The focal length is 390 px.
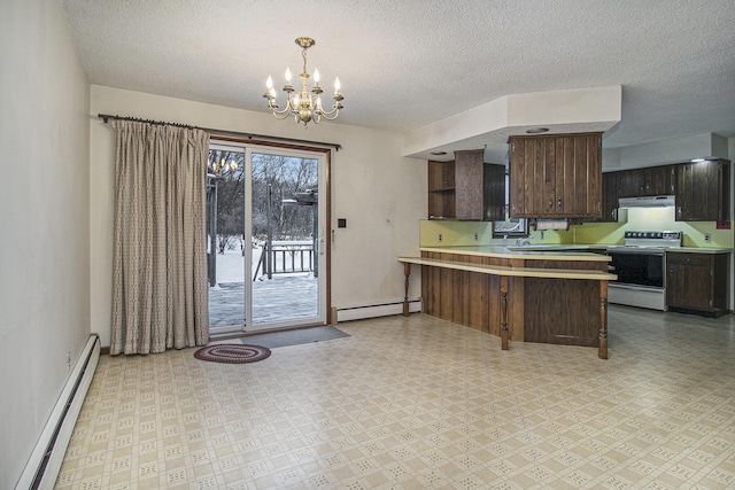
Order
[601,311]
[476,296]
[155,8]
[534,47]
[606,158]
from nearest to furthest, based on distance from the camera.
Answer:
[155,8], [534,47], [601,311], [476,296], [606,158]

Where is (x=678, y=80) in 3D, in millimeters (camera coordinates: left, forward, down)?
(-2864, 3627, -1514)

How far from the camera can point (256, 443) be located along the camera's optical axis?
2270 mm

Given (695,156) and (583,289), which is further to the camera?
(695,156)

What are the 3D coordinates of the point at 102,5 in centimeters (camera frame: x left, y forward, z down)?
(167, 249, -152)

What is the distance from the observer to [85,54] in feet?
10.4

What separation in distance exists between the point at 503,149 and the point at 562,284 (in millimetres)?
2021

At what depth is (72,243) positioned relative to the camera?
2908 mm

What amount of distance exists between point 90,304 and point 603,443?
14.1 ft

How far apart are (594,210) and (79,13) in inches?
189

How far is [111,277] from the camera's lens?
3859 millimetres

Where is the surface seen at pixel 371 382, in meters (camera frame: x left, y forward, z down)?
(-0.03, 3.19, 1.12)

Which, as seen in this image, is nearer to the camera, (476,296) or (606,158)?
(476,296)

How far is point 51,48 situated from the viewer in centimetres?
225

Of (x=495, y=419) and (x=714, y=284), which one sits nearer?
(x=495, y=419)

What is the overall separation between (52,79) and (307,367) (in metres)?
2.74

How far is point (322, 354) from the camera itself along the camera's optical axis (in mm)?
3953

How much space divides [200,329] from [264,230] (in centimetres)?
135

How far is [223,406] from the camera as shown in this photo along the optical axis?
2.75 m

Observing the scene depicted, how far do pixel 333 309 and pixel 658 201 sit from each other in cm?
543

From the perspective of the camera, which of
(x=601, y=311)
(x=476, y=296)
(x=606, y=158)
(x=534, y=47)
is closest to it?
(x=534, y=47)

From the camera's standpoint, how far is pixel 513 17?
2578 mm

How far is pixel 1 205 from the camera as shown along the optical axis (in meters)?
1.46
